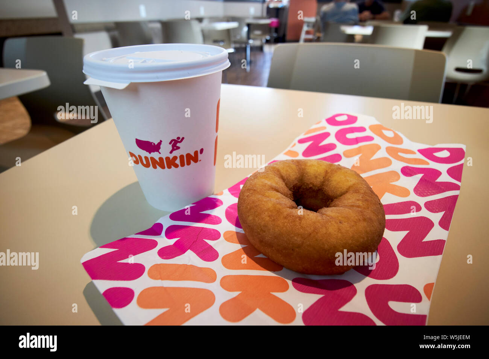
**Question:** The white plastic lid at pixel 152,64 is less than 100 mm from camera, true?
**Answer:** no

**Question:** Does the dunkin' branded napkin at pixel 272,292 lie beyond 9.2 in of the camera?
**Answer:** no

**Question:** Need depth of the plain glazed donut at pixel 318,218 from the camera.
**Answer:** It's roughly 18.6 cm from the lens.

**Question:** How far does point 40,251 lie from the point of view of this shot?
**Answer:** Depth: 20.2 cm.

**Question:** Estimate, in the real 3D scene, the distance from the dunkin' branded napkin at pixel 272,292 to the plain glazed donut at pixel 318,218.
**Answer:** Looks like 5.0 cm.

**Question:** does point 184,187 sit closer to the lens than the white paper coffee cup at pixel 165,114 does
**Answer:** no

